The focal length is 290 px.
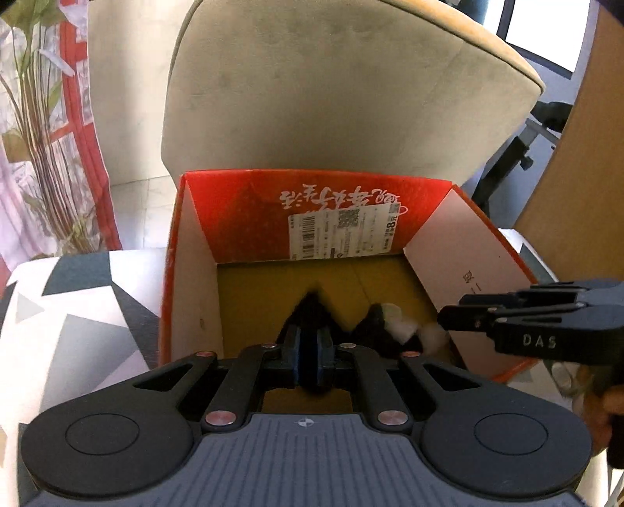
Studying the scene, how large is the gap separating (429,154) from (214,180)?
0.742 ft

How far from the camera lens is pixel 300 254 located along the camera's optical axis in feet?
1.101

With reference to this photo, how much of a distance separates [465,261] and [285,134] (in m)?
0.230

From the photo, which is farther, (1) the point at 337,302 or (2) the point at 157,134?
(2) the point at 157,134

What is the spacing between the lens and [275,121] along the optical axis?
0.751 feet

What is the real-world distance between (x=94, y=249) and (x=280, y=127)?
1.803ft

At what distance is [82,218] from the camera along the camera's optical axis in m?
0.467

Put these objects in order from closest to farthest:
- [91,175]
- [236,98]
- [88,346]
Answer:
1. [236,98]
2. [88,346]
3. [91,175]

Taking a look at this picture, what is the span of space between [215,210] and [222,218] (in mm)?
12

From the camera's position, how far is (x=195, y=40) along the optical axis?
15.5cm

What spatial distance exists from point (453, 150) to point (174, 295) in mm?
319

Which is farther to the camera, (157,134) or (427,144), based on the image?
(157,134)

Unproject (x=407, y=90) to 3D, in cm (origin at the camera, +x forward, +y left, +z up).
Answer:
(20.5, -8.4, 14.6)

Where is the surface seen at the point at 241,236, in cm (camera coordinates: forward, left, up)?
(29.8, 6.9, 2.8)

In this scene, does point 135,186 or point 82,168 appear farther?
point 135,186

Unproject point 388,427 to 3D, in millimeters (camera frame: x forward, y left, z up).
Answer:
(55, -18, -36)

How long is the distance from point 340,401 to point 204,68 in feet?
0.998

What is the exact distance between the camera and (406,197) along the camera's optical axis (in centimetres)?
31.5

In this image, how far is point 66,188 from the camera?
15.69 inches

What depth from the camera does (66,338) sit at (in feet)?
0.744

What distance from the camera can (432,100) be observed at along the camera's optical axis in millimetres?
217

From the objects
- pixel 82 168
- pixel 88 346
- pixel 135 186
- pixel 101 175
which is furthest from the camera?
pixel 135 186

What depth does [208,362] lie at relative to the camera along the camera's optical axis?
0.085m
